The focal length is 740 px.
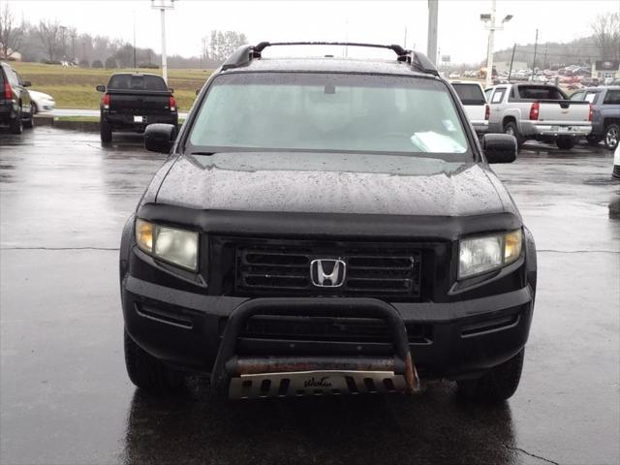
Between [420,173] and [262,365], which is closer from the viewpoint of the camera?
[262,365]

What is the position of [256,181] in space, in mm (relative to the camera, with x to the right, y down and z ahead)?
(-246, -233, 3396)

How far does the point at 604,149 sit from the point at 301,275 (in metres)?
21.7

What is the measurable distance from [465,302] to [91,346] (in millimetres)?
2517

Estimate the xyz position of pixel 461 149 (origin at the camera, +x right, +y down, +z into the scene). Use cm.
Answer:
(87, -48, 429)

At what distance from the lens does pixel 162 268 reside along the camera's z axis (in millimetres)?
3178

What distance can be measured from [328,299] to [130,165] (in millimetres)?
12331

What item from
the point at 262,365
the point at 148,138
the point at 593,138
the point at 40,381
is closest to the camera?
the point at 262,365

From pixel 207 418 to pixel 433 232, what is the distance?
4.85ft

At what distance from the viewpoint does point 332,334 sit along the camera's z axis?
304 cm

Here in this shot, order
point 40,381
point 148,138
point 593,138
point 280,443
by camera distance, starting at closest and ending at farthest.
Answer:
point 280,443
point 40,381
point 148,138
point 593,138

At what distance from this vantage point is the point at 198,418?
363 cm

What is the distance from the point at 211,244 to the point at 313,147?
1280 mm

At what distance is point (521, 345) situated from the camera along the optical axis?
3305mm

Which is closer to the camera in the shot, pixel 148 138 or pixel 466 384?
pixel 466 384

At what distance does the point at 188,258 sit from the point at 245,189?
41 cm

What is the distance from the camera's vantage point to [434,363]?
10.1 feet

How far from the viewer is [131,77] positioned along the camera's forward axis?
2131 centimetres

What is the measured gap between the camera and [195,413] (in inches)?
145

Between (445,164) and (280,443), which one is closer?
(280,443)

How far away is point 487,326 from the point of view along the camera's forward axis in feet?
10.3

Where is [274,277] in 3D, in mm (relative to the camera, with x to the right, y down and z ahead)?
(-146, 186, 3068)

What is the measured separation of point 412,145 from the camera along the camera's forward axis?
4.27 m
